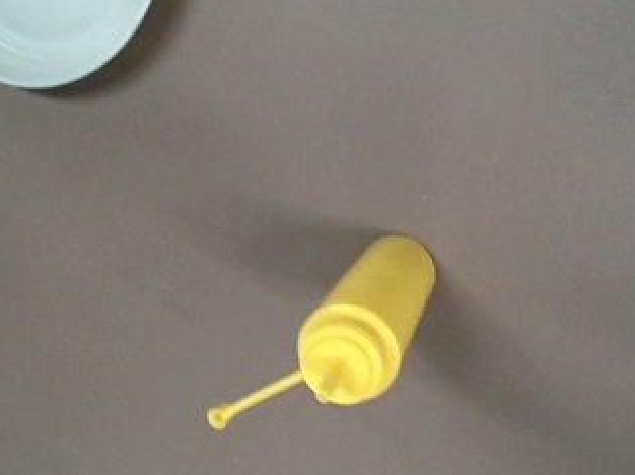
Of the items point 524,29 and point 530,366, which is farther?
point 530,366

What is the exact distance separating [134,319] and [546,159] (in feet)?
0.969

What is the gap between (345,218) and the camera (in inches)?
19.11

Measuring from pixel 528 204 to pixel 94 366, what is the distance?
0.326 metres

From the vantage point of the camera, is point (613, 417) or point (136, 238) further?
point (136, 238)

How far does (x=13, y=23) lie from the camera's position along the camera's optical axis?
519mm

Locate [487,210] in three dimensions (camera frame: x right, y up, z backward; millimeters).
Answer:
(99, 16, -459)

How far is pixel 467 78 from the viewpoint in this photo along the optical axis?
0.445 m

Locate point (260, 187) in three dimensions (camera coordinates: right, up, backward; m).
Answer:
(-0.036, 0.032, -0.498)

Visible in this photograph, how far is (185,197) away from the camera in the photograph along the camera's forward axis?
0.516 m

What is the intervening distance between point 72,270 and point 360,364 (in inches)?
11.46

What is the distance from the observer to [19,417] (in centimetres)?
60.0

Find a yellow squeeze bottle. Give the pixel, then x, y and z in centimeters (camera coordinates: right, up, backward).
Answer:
[366,319], at (2.2, -3.6, -35.1)

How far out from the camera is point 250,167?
0.497m

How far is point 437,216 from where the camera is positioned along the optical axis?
1.535 feet

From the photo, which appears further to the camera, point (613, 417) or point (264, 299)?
point (264, 299)

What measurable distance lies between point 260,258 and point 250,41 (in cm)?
13.7

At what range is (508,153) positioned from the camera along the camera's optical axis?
0.448 m
